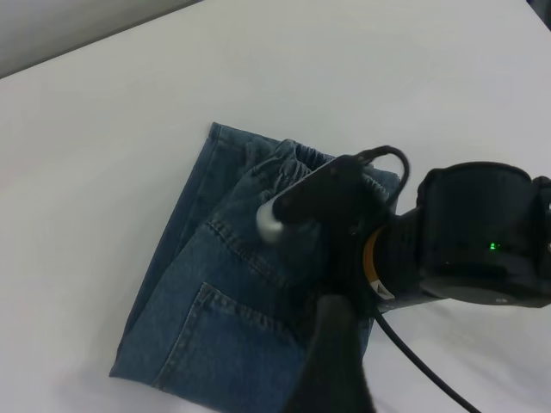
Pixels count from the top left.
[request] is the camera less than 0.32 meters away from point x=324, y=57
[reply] No.
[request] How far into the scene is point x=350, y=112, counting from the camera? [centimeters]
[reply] 51.2 centimeters from the camera.
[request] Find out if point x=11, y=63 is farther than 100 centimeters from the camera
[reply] No.
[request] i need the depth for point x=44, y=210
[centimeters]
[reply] Somewhere near 42.8 centimeters.
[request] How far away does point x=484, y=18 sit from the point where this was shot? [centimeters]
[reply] Looks like 59.5 centimeters.
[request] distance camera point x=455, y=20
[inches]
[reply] Looks like 23.1 inches.
